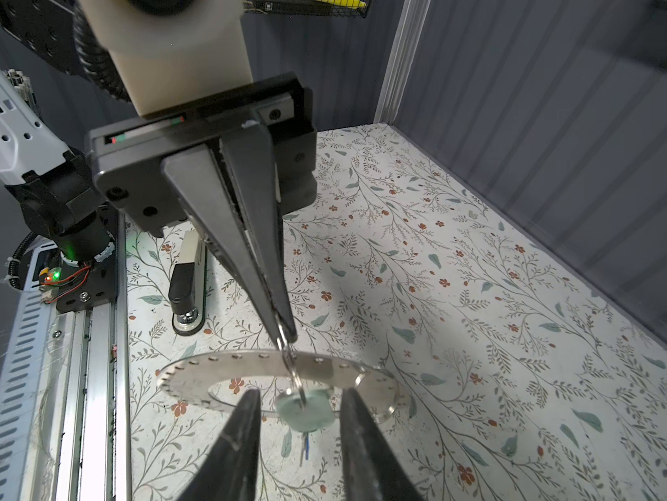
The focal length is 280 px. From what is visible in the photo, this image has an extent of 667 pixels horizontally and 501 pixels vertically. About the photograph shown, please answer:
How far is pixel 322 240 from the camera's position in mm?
506

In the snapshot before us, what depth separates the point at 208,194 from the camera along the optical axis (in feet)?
0.340

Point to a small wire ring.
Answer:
(294, 377)

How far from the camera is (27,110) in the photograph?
0.892ft

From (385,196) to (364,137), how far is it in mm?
246

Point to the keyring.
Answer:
[198,373]

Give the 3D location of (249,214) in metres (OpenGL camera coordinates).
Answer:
(-0.033, 0.013, -0.106)

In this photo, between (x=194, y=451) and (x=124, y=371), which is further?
(x=124, y=371)

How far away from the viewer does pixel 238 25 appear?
0.342 feet

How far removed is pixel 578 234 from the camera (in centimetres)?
56.7

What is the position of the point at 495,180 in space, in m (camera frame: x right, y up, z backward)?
(0.358, 0.148, -0.672)

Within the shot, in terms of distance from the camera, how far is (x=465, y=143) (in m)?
0.713

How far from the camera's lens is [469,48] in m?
0.644

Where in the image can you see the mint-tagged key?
(307, 409)

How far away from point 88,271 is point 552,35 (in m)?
0.836

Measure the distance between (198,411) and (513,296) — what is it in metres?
0.490

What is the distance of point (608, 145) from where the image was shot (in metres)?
0.502

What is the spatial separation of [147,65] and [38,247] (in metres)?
0.504

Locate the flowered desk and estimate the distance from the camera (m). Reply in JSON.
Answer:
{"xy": [480, 304], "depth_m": 0.471}

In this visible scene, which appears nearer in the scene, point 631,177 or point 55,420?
point 55,420

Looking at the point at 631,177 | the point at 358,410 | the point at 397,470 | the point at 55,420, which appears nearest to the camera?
the point at 397,470
